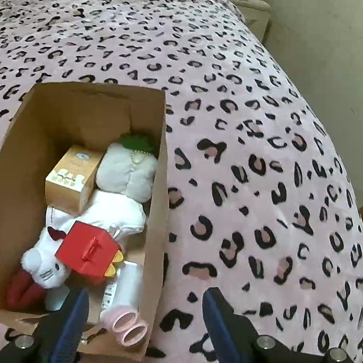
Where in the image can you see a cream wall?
(359,38)

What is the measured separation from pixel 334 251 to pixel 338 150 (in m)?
0.85

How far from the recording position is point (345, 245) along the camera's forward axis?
0.38 metres

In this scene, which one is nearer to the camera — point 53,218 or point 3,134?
point 53,218

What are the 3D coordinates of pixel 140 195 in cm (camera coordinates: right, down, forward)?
(-5.0, 1.8, 31.3)

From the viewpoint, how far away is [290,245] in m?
0.36

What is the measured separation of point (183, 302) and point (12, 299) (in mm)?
203

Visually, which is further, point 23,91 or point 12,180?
point 23,91

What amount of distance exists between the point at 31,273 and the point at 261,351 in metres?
0.24

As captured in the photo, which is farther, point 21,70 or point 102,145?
point 21,70

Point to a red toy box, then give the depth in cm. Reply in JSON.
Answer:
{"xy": [89, 251], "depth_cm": 23.1}

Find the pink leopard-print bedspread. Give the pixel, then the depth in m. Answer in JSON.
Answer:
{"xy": [255, 184], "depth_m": 0.397}

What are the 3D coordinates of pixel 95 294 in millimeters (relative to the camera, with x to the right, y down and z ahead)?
(-104, 138, 283)

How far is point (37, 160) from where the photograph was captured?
0.847 ft

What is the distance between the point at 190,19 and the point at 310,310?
822 mm

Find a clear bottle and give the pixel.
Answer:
(126, 287)

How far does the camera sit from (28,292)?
0.21 meters

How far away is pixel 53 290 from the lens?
0.26m

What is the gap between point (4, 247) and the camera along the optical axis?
0.634 feet

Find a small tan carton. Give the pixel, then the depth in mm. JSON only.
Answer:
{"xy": [72, 178], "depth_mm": 272}

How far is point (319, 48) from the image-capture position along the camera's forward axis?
1.05 meters

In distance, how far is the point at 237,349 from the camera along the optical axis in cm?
7.4
